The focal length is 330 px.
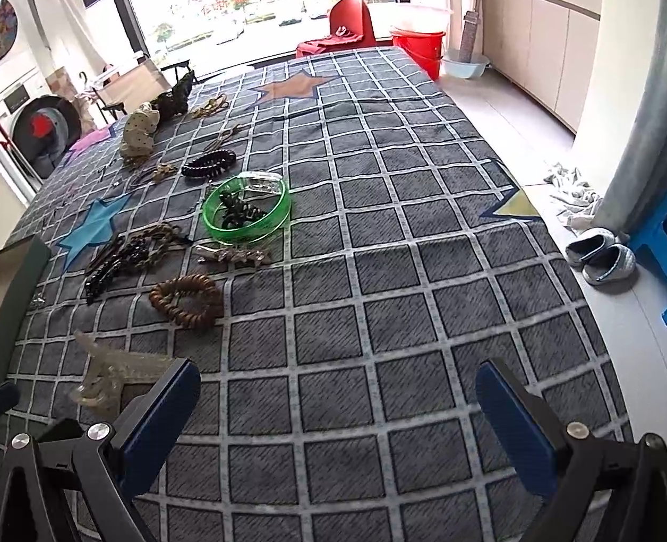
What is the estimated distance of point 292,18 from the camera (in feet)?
5.29

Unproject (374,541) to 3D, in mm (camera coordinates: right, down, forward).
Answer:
(19, 128, 114)

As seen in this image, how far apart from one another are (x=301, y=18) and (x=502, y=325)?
221.0 cm

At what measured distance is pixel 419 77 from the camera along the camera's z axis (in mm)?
392

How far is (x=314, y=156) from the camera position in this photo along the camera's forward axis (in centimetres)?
29.8

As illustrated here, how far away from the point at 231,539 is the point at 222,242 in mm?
205

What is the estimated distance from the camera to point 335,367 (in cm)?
17.5

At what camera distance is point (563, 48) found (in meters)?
0.89

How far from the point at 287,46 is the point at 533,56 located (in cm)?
150.0

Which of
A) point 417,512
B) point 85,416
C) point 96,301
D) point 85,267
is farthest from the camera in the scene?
point 85,267

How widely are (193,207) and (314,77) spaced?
30.9cm

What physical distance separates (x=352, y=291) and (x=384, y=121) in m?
0.22

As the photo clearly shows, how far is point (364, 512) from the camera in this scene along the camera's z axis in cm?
12.5

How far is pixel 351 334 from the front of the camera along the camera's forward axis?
185 mm

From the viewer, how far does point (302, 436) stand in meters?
0.15

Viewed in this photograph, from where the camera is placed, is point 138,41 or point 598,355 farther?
point 138,41

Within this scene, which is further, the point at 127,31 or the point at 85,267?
the point at 127,31

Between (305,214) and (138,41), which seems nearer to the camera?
(305,214)

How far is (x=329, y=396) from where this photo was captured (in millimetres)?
164

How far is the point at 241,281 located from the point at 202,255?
45mm

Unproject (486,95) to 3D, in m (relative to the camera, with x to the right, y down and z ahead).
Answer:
(0.828, -0.951, 1.442)

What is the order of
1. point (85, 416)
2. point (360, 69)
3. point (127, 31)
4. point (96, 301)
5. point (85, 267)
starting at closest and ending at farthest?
point (85, 416) → point (96, 301) → point (85, 267) → point (360, 69) → point (127, 31)

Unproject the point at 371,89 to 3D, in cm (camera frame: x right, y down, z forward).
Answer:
(5.0, -23.9, 38.2)
